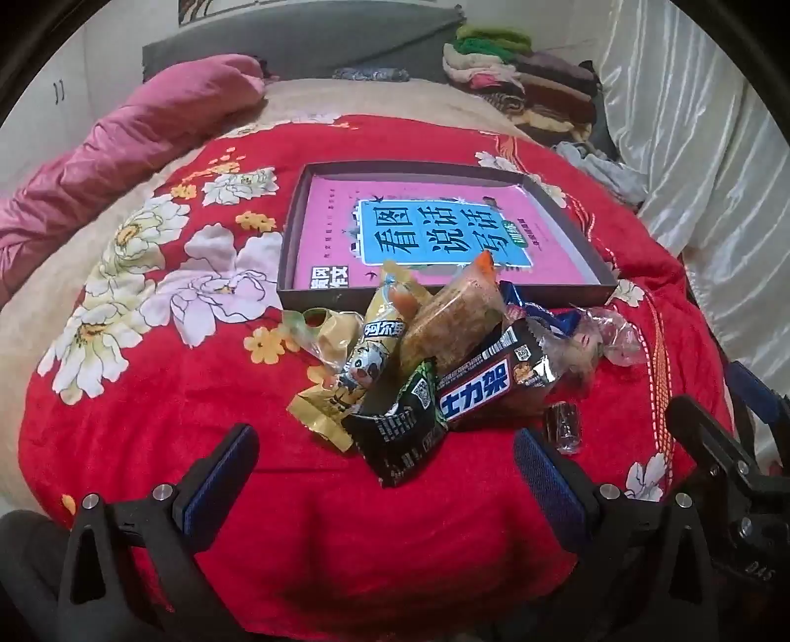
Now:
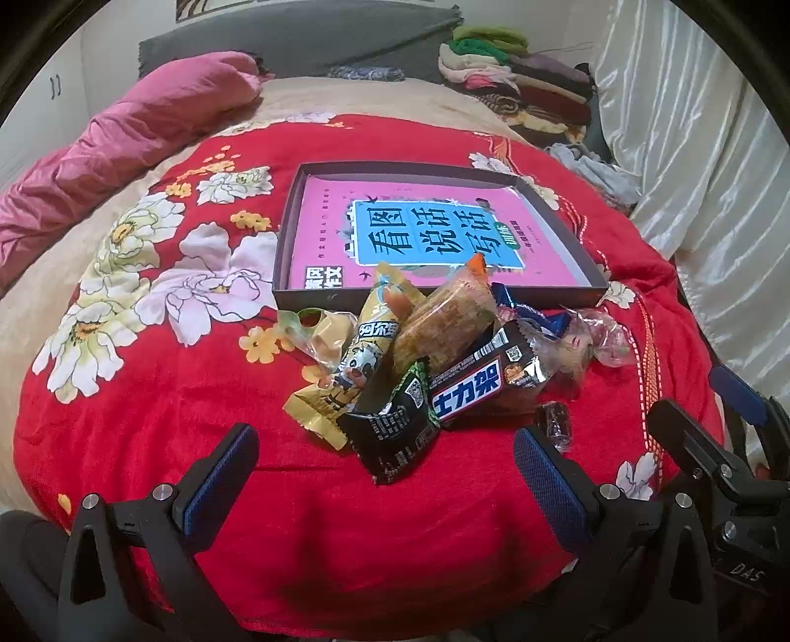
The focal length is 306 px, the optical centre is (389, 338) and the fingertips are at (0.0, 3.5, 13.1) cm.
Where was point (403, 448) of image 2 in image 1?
[409, 450]
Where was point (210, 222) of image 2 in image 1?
[215, 224]
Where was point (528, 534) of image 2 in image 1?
[535, 535]
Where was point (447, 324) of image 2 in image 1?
[454, 323]
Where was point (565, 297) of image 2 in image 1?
[574, 295]
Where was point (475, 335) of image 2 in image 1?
[483, 334]
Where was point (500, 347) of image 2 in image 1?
[509, 347]
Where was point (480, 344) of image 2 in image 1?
[488, 343]
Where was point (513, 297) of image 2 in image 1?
[522, 295]
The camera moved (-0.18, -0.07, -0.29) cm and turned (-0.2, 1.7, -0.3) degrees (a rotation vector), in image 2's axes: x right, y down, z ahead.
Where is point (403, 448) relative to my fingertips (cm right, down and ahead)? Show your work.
Match in image 1: (409, 450)
Lens distortion: small
Corrected for the turn = (409, 450) rotated by (0.2, -1.7, 0.3) degrees = (399, 449)
Parallax in x = 399 - 403 = -4 px, too small to triangulate
Depth by eye: about 15.8 cm
Right of the camera: about 0.8 cm
Down from the camera: about 6.0 cm
Offset = (right, down, depth) - fingertips = (0.8, 6.0, 15.8) - (0.0, 3.5, 13.1) = (0.8, 2.5, 2.7) cm
Is that point where the fingertips would close? no
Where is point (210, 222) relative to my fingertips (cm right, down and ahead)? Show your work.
Match in image 1: (215, 224)
Lens distortion: too large to triangulate
Depth by eye: about 25.5 cm
Right of the camera: about -18.1 cm
Down from the camera: about -11.7 cm
Offset = (right, down, depth) - fingertips = (-18.1, -11.7, 25.5) - (0.0, 3.5, 13.1) = (-18.1, -15.2, 12.4) cm
Is that point where the fingertips would close? no
